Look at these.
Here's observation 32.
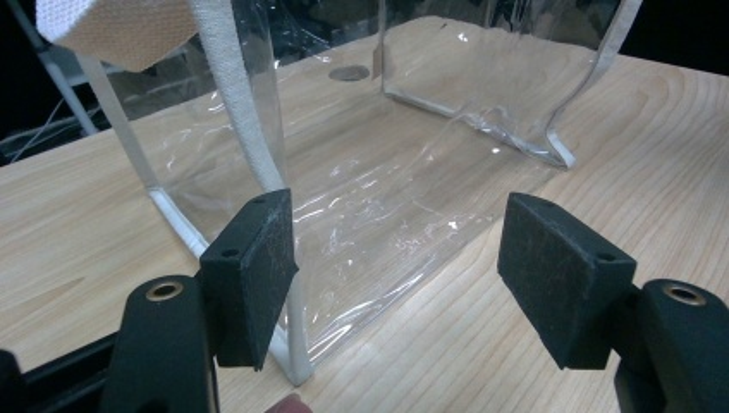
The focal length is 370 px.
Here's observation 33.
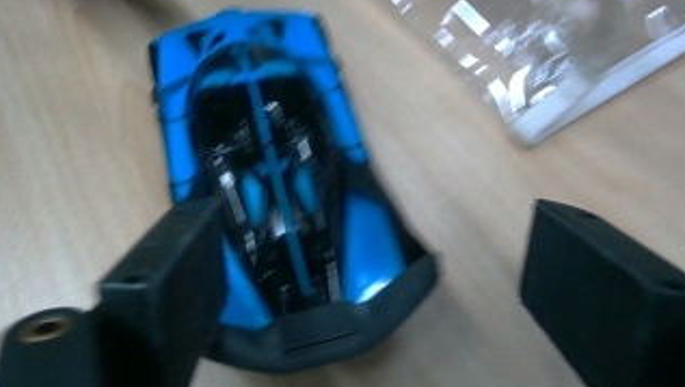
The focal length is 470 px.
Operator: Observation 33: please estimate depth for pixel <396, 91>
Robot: I'd say 196 mm.
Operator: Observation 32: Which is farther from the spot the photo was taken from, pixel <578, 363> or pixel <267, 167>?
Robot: It's pixel <267, 167>.
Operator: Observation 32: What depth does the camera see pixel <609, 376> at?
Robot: Its depth is about 166 mm.
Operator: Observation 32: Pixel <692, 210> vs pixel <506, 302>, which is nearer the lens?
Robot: Looks like pixel <506, 302>.
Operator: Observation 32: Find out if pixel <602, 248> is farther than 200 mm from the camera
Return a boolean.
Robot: false
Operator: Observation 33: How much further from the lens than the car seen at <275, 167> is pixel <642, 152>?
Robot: Around 42 mm deeper.
